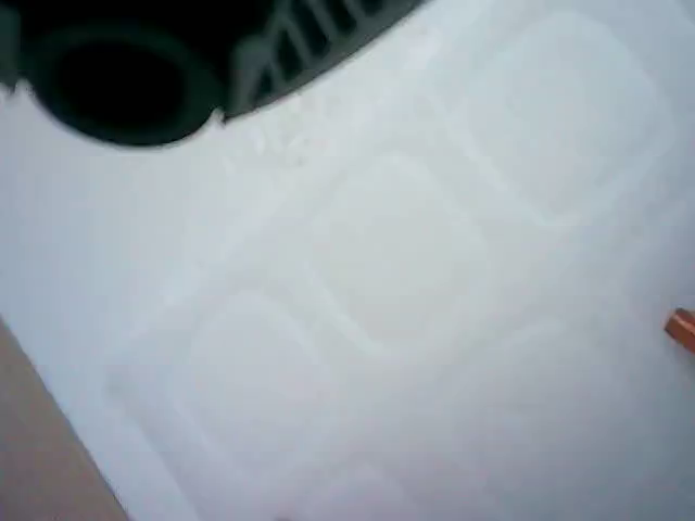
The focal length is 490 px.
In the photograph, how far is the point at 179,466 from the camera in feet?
0.99

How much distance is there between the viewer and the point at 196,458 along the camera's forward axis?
30.8cm

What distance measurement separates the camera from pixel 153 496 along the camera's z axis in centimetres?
29.3

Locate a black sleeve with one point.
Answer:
[110,88]
